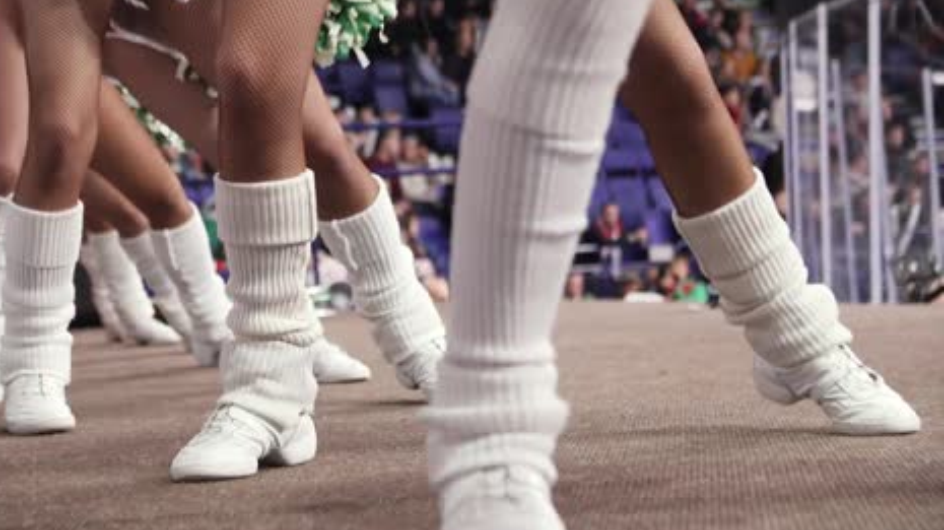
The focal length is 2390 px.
How wide must the gripper open to fit around the white sneaker seen at column 839, row 392?
=> 0.3 ft
i need the depth for the white sneaker seen at column 839, row 392
=> 9.9 ft
